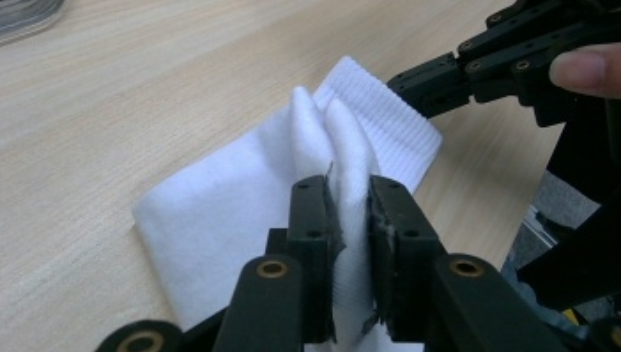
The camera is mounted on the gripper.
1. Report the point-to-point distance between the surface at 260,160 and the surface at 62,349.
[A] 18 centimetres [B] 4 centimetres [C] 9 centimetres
[C]
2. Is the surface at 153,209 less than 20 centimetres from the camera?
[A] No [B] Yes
[B]
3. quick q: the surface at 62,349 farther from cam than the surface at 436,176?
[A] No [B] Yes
[A]
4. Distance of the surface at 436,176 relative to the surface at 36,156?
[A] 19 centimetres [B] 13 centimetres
[A]
